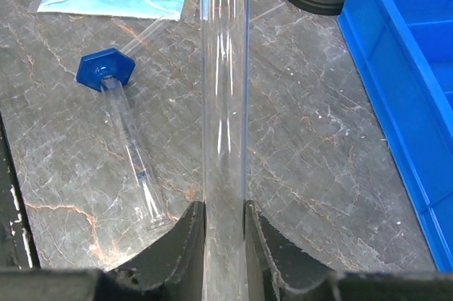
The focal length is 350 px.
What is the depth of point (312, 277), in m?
0.071
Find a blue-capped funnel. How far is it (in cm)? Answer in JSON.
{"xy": [107, 66], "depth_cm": 32.6}
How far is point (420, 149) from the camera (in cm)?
29.1
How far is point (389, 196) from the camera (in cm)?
31.3
